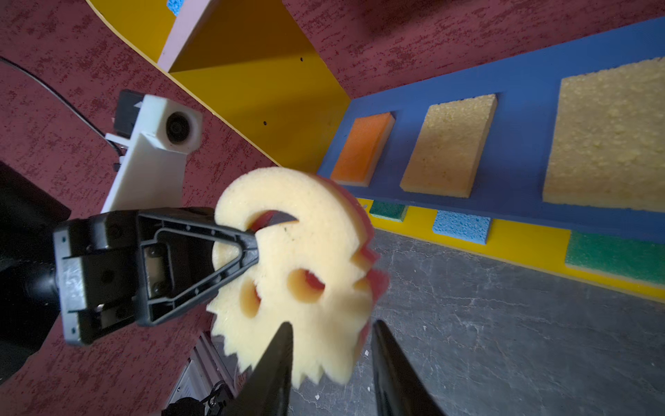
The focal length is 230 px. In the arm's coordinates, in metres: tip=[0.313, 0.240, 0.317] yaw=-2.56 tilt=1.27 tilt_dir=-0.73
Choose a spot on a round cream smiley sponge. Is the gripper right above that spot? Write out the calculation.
Round cream smiley sponge: pixel (316, 252)
Spot straight below the gripper: (338, 339)
Gap right in the image ~ 0.001 m
Gap up in the image ~ 0.031 m
Image right, in the arm's axes = (cos(yaw), sin(yaw)) = (cos(-2.56), sin(-2.56)) = (-0.836, -0.549)
Image up, in the arm's axes = (-sin(yaw), cos(yaw)) = (0.549, -0.836)
Move = gap right * image right + gap up * image up = 0.001 * (-0.836, -0.549) + 0.031 * (0.549, -0.836) = (0.016, -0.026) m
Goal = tip + move = (0.313, 0.240) + (0.016, -0.026) = (0.329, 0.214) m
Length of the move = sqrt(0.016**2 + (-0.026)**2) = 0.031 m
Lined up (within 0.02 m)? 0.031 >= 0.02, so no
